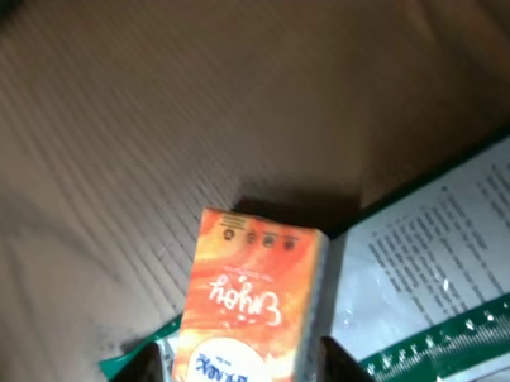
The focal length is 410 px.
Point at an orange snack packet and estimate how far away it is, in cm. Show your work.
Pixel: (244, 329)
Edge pixels: (186, 303), (310, 328)
Apparent size = √((310 - 186)² + (328 - 303)²) = 126 px
Actual size ≈ 5.1 cm
Distance from the camera = focal length · actual size / apparent size = 410 · 5.1 / 126 = 16.6 cm
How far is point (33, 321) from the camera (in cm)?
23.5
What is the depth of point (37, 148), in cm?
22.8
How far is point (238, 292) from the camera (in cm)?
16.1
